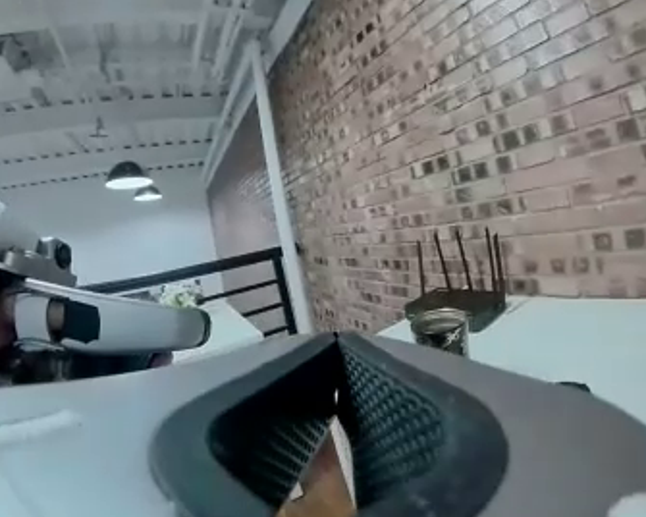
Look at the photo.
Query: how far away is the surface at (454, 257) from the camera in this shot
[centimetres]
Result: It's roughly 97.4 centimetres from the lens.
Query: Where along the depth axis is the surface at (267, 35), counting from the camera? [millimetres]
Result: Estimated at 1822 millimetres.
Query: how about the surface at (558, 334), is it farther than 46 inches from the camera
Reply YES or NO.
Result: NO
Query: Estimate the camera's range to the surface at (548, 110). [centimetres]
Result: Depth: 54.4 centimetres.
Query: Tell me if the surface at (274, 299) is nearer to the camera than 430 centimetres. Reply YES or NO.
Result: YES
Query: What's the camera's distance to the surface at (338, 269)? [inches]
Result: Maybe 69.0 inches.
